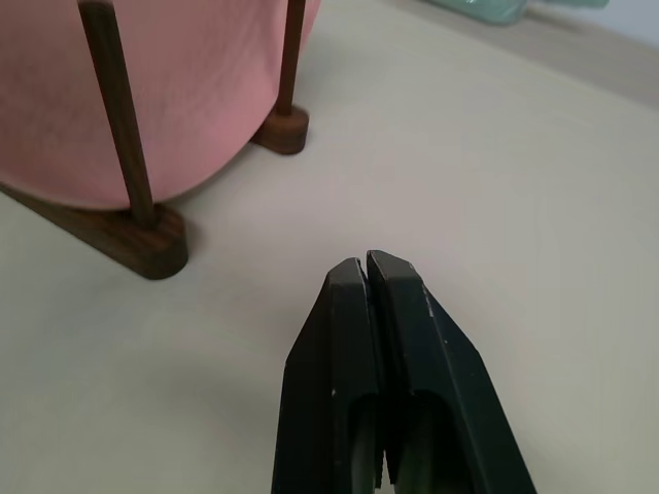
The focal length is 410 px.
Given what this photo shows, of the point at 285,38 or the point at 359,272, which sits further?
the point at 285,38

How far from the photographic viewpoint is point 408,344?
0.207ft

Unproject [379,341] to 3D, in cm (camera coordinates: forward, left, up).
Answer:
(7.1, -0.9, -1.6)

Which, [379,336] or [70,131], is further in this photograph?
[70,131]

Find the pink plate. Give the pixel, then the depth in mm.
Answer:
(175, 92), 171 mm

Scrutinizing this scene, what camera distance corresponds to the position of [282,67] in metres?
0.197

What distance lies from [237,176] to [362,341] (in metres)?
0.163

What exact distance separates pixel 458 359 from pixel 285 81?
0.174 meters

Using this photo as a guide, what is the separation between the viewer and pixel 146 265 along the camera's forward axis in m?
0.153

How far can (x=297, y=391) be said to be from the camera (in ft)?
0.201

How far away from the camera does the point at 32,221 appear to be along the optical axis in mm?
175

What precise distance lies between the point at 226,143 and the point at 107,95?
8.3cm

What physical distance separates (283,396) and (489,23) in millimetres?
488

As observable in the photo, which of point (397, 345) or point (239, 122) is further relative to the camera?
point (239, 122)

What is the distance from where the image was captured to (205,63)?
180 mm

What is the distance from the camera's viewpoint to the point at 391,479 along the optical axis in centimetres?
6.9

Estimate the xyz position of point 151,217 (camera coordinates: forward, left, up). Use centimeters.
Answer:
(15.1, 6.5, 1.1)

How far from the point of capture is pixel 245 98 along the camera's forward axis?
200 millimetres
